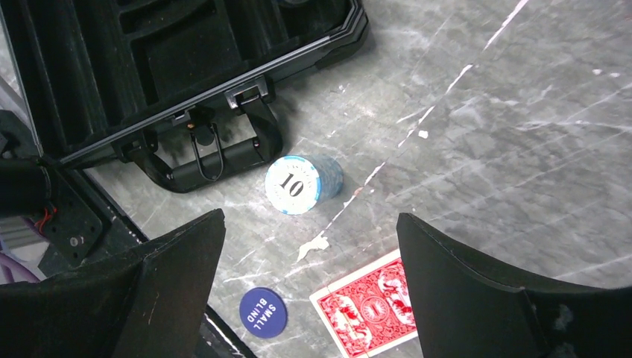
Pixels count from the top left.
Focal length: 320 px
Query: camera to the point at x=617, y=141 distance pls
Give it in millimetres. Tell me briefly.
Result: Somewhere near 221 mm.
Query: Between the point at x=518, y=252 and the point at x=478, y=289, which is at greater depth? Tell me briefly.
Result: I think the point at x=518, y=252.
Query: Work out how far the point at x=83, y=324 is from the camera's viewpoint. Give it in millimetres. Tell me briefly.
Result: About 62 mm from the camera.
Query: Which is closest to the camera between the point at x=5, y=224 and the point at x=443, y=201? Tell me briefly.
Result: The point at x=443, y=201 is closer.
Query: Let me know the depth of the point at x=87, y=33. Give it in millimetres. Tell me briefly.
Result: The depth is 313 mm.
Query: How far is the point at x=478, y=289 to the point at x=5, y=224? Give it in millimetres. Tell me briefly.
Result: My estimate is 523 mm.
